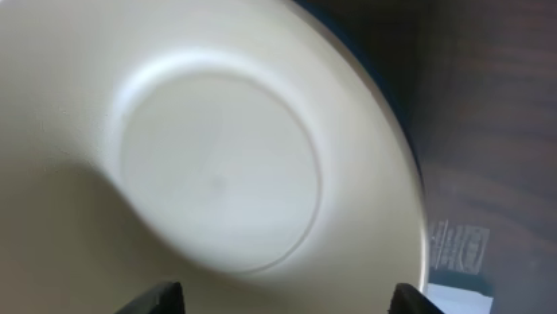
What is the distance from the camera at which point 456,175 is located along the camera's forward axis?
0.667 ft

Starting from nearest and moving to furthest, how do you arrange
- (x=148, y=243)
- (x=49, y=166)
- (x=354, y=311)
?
1. (x=354, y=311)
2. (x=49, y=166)
3. (x=148, y=243)

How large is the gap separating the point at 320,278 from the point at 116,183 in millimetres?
103

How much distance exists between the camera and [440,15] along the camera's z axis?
0.186m

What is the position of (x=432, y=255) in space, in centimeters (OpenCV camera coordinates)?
(7.7, 4.9, 21.7)

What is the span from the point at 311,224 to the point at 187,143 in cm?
6.5

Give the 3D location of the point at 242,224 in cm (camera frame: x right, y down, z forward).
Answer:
(-1.6, 3.1, 20.1)

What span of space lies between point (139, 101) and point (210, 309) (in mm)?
98

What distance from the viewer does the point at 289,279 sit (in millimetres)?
193

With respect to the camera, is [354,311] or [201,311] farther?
[201,311]

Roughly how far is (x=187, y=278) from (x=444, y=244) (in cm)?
12.5

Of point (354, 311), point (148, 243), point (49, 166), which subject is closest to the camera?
point (354, 311)

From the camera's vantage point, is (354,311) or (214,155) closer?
(354,311)

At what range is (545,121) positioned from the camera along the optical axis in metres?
0.188

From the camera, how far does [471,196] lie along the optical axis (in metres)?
0.204

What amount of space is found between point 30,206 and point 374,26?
167mm

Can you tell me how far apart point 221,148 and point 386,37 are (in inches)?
3.49

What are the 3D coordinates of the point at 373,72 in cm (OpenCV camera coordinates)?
(4.4, -3.9, 19.9)

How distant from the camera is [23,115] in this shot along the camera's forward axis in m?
0.172

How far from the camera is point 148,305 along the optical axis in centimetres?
7.8

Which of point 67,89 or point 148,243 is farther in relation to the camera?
point 148,243

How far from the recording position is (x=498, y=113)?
0.192 metres

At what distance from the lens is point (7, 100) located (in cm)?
16.6
